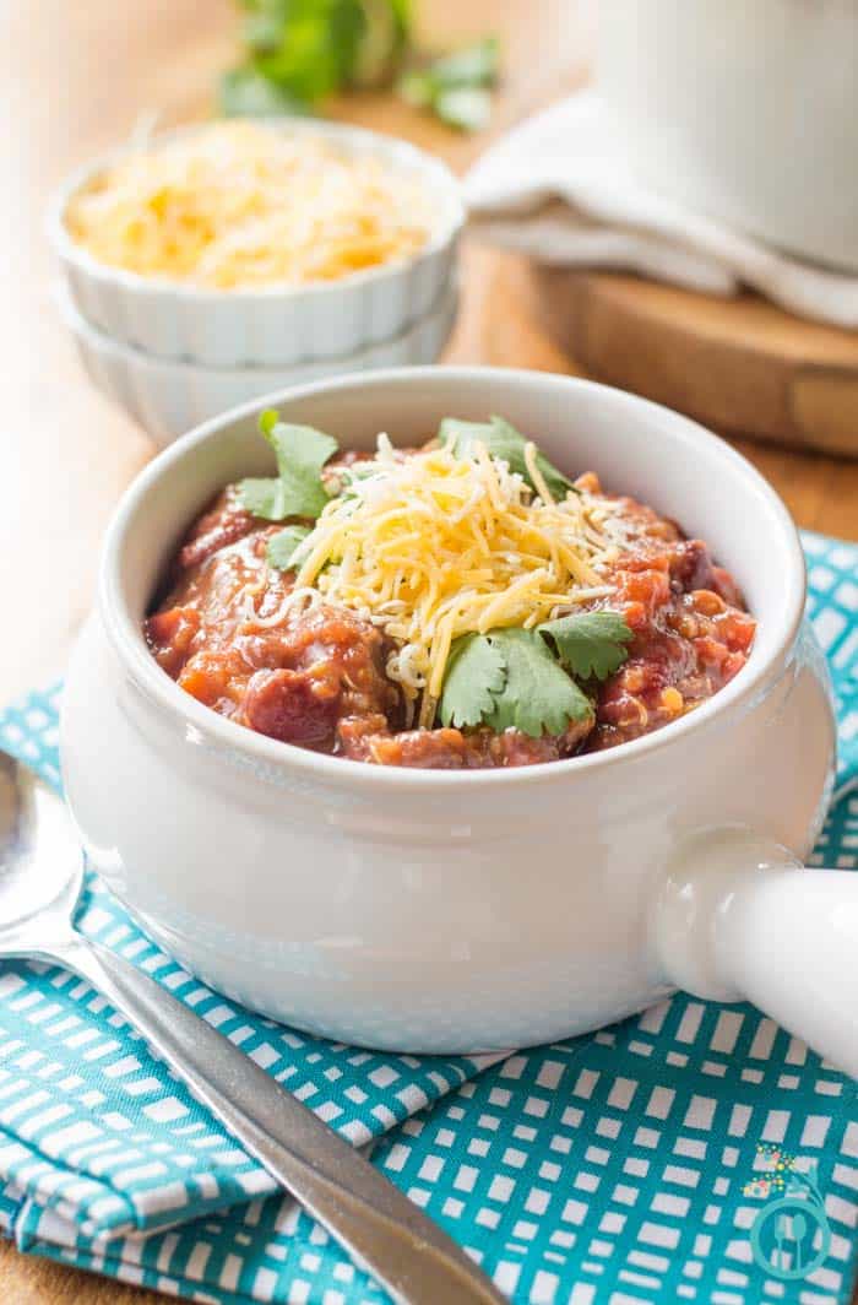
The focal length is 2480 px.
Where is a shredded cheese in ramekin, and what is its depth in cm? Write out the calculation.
Pixel: (248, 209)
Edges: (68, 209), (428, 211)
Span in pixels = √((428 − 68)² + (211 − 209)²) = 360 px
Physical span ≈ 8.6 cm
Distance from the camera = focal length × physical span ÷ span in pixels = 2480 × 8.6 ÷ 360 = 59.2 cm
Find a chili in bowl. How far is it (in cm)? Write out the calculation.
Pixel: (443, 604)
Edges: (166, 588), (750, 624)
Span in pixels = √((750 − 166)² + (624 − 588)²) = 585 px
Physical span ≈ 9.8 cm
Distance from the camera = focal length × physical span ÷ span in pixels = 2480 × 9.8 ÷ 585 = 41.5 cm
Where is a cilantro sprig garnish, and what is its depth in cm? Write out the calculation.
Pixel: (532, 673)
Edges: (438, 707), (631, 635)
Span in pixels = √((631 − 438)² + (707 − 635)²) = 206 px
Physical span ≈ 3.3 cm
Distance from the camera = focal length × physical span ÷ span in pixels = 2480 × 3.3 ÷ 206 = 39.7 cm
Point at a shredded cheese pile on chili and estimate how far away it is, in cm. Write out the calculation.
Pixel: (452, 553)
Edges: (297, 567), (622, 541)
Span in pixels = √((622 − 297)² + (567 − 541)²) = 326 px
Physical span ≈ 5.5 cm
Distance from the camera = focal length × physical span ÷ span in pixels = 2480 × 5.5 ÷ 326 = 41.8 cm
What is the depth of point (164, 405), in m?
0.583
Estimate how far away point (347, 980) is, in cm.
38.7
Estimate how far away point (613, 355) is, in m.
0.612
